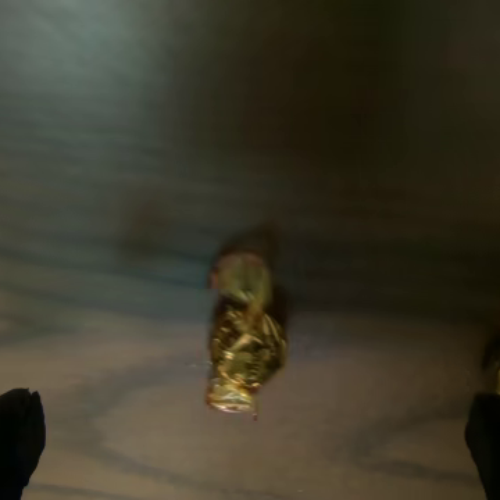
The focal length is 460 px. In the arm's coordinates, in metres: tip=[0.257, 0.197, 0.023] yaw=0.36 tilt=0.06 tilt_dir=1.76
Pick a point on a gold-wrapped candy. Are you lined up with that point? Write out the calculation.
Gold-wrapped candy: pixel (249, 340)
Spot straight below the gripper: (262, 312)
Offset right in the picture ≈ -0.004 m
Offset up in the picture ≈ -0.007 m
Picture right, in the arm's axes = (cos(yaw), sin(yaw)) = (cos(0.36), sin(0.36)) = (0.936, 0.352)
Picture up, in the arm's axes = (-sin(yaw), cos(yaw)) = (-0.352, 0.936)
Move = offset right × picture right + offset up × picture up = -0.004 × (0.936, 0.352) + (-0.007) × (-0.352, 0.936) = (-0.001, -0.008) m
New position = tip + move = (0.257, 0.197) + (-0.001, -0.008) = (0.256, 0.189) m
Length of the move = √((-0.001)² + (-0.008)²) = 0.008 m
Lined up (within 0.02 m)? 0.008 < 0.02, so yes
